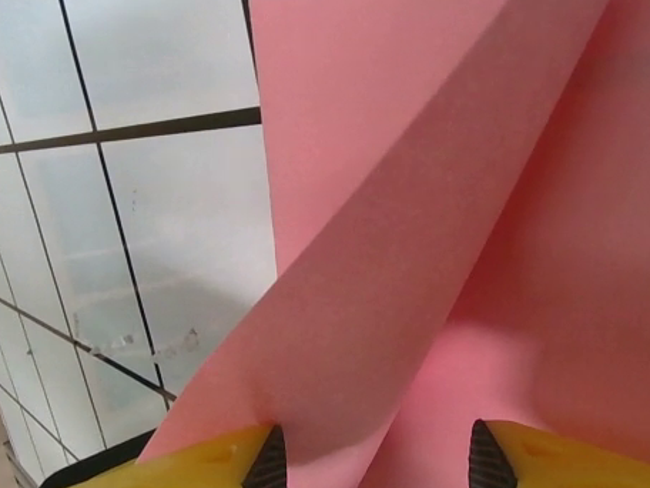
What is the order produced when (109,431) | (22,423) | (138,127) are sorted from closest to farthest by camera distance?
(138,127), (109,431), (22,423)

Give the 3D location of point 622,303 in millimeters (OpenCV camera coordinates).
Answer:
(43, 9, 79)

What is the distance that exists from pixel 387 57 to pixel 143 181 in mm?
111

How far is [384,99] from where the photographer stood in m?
0.101

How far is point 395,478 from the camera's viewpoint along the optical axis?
0.131 m

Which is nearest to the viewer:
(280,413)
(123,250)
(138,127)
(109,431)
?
(280,413)

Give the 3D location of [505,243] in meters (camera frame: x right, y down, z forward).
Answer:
(0.030, 0.000, 0.091)

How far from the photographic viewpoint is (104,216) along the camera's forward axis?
21.7cm

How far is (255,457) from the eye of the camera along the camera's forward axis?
0.257ft

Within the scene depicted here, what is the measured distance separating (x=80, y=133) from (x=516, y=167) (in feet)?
0.592

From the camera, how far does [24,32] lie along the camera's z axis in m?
0.223

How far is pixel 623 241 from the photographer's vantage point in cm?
7.6

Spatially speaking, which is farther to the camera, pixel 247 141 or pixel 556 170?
pixel 247 141

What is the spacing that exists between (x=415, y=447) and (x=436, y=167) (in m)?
0.071

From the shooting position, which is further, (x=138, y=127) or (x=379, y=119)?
(x=138, y=127)

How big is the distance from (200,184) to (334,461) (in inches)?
3.46

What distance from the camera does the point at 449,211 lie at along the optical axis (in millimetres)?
80

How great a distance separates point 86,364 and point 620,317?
0.278 meters

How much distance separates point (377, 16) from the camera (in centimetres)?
9.7

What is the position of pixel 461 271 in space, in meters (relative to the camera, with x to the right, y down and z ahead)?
(0.021, 0.004, 0.085)

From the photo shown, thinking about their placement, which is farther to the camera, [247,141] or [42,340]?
[42,340]

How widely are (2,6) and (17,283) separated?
0.586ft

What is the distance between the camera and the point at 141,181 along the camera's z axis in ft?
0.607
